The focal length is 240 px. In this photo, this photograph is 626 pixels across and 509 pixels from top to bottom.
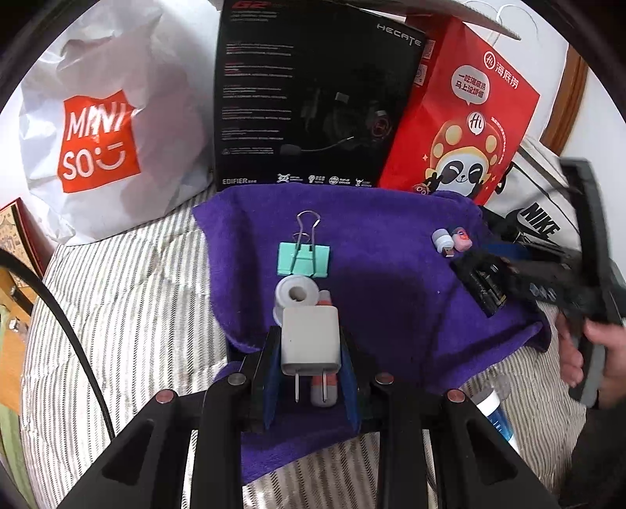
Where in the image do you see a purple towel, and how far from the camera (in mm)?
[375,282], 212 mm

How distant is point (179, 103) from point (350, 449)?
0.296 meters

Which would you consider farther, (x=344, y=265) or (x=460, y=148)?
(x=460, y=148)

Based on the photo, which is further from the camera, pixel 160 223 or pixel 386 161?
pixel 386 161

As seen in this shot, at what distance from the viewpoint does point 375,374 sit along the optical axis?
80mm

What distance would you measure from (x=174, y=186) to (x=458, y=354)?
32.1cm

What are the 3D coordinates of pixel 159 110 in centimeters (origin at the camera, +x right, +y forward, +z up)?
(-11.4, 12.5, 12.2)

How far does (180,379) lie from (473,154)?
41.3 cm

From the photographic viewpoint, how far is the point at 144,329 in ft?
0.500

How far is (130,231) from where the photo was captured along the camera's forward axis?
20.9 cm

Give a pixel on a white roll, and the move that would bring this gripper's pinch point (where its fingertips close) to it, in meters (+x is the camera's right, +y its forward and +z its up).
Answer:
[295, 294], offset (-0.009, 0.029, 0.020)

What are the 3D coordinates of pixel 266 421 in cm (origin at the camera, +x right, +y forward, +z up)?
(-1.4, 6.7, -4.9)

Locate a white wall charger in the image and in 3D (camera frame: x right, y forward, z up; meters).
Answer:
(309, 342), at (0.000, 0.101, -0.031)

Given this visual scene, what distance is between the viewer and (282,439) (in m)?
0.121

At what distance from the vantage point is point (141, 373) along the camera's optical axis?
0.432 feet

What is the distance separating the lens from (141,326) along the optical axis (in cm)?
15.3

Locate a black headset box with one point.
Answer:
[313, 98]

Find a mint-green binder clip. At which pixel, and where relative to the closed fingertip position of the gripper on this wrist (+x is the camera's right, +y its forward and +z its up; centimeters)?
(303,260), offset (-0.5, 6.7, 4.4)

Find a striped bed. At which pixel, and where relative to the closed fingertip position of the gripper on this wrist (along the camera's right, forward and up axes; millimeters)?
[117, 297], offset (-170, 31, 12)

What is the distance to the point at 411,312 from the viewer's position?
0.198m

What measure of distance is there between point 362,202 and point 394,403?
0.222 m

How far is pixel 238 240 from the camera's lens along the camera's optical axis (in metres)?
0.185
